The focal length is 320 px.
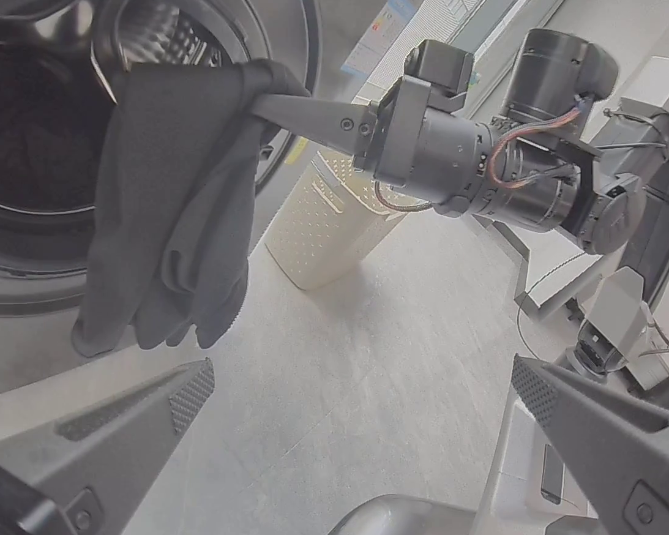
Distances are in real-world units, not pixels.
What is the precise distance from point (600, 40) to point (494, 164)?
2513mm

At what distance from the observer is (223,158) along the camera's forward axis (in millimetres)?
171

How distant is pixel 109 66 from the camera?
0.370m

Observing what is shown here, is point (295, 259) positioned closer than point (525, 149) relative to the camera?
No

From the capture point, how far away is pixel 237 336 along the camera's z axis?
2.389ft

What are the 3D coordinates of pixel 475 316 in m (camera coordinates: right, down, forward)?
(0.650, 0.244, 1.421)

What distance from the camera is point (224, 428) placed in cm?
58.9

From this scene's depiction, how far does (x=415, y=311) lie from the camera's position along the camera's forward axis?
118.0 centimetres

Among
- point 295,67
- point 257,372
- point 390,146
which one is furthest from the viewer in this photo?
point 257,372

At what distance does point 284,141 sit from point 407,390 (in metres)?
0.797

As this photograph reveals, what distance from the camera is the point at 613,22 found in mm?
1241

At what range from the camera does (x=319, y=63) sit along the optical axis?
0.948ft

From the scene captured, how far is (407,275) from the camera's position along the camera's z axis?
1.302 m

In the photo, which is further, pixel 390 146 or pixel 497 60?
pixel 497 60

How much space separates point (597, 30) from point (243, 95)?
260.3 centimetres

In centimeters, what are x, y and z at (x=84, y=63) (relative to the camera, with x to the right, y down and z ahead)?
(-38.0, -27.9, 33.7)

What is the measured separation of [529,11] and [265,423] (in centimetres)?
243.4
